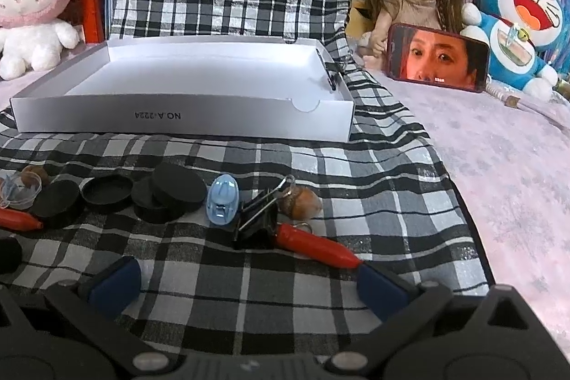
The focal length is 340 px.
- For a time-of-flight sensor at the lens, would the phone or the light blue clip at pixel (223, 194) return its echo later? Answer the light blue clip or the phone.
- the phone
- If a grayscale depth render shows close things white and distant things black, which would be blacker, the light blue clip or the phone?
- the phone
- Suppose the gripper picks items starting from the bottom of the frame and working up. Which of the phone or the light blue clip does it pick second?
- the phone
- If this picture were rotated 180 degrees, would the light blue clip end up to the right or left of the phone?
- right
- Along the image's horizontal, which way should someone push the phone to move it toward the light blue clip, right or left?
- left
